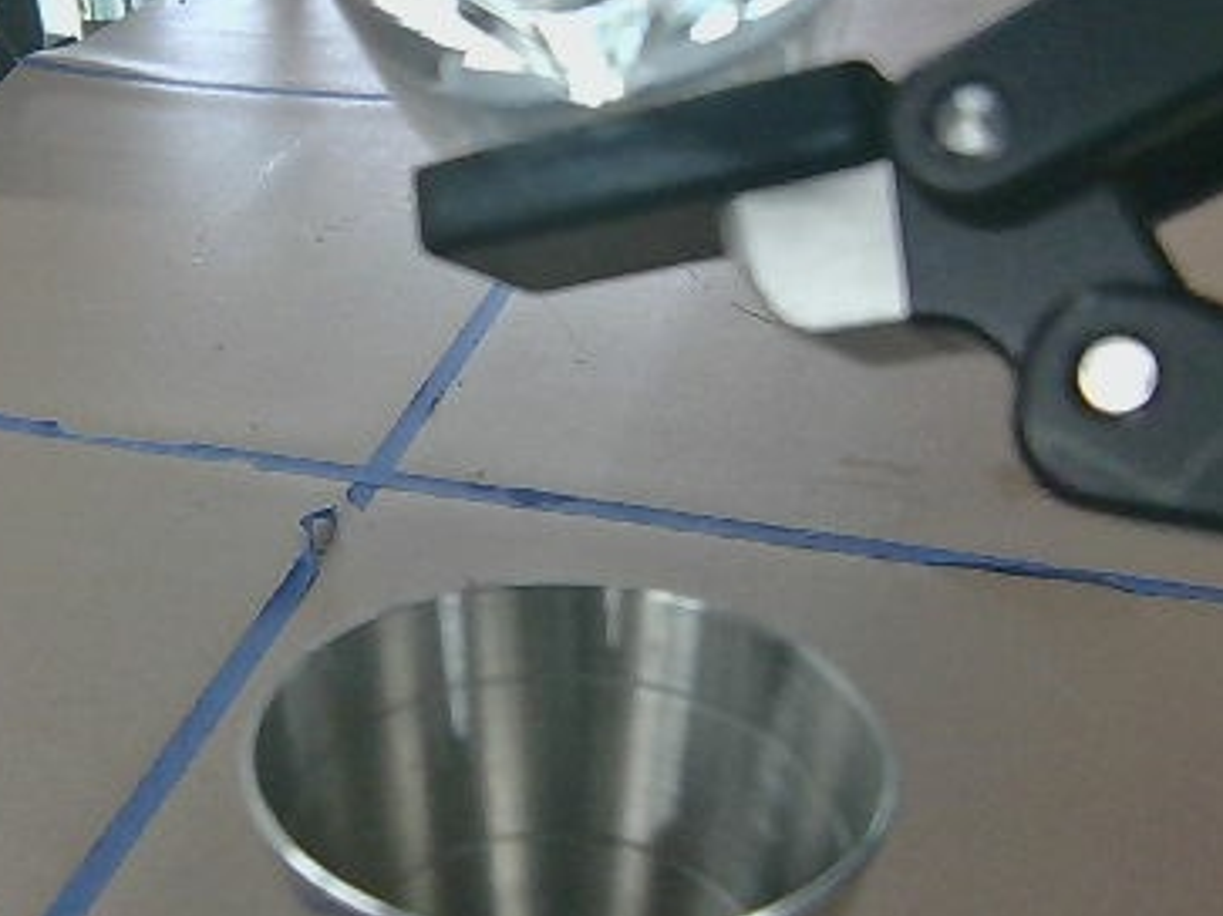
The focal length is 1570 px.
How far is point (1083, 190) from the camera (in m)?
0.104
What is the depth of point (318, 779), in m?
0.187
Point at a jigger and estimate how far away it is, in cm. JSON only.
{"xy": [574, 816], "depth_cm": 20.5}
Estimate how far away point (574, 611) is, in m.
0.203
